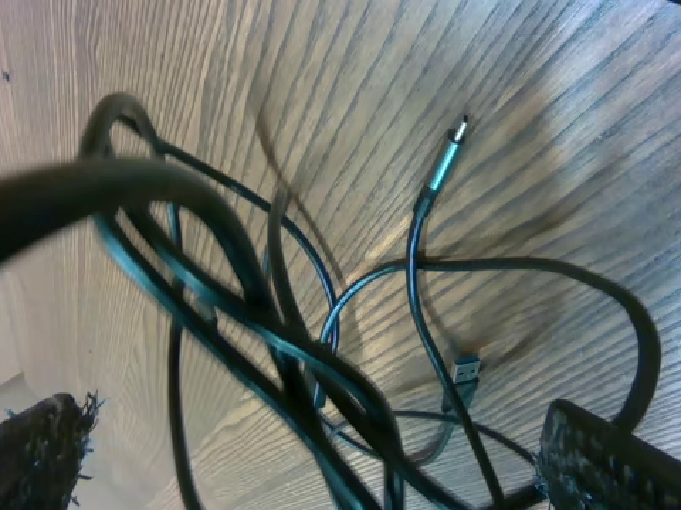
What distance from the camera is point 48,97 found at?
0.32 metres

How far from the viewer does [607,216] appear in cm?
15.8

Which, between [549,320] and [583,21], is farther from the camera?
[549,320]

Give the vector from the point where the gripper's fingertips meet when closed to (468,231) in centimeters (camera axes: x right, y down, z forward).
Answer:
(5.6, -4.4, 9.6)

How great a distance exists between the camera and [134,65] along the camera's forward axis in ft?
0.83

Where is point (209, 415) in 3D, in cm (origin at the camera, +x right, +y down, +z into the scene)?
(-13.0, 15.9, 44.9)

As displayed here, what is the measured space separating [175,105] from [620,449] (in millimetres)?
250

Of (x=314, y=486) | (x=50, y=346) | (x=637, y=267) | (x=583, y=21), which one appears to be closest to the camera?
(x=583, y=21)

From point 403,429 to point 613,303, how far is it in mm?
154

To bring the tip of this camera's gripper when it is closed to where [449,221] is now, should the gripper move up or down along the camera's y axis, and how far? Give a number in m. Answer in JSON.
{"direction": "up", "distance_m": 0.048}

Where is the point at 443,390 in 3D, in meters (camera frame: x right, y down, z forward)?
(0.054, 0.071, 0.245)

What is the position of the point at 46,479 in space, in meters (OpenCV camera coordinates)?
(-0.052, 0.040, 0.078)

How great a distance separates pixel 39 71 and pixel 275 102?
0.704 ft

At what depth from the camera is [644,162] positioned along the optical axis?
145mm

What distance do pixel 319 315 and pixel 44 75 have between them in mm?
255

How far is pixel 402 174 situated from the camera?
194mm

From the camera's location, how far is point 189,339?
0.39 meters

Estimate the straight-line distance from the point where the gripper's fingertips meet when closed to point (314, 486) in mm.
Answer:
338

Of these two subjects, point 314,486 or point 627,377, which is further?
point 314,486

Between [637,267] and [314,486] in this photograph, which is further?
[314,486]

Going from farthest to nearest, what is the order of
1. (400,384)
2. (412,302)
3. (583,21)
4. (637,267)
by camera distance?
(400,384), (412,302), (637,267), (583,21)

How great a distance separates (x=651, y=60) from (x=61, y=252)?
0.50 m

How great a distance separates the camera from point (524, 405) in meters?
0.22

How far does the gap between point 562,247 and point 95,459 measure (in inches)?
41.51

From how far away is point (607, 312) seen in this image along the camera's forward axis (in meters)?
0.17

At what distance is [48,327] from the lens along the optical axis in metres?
0.64

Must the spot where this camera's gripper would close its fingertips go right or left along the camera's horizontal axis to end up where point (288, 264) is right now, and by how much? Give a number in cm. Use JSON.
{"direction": "left", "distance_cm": 2.6}
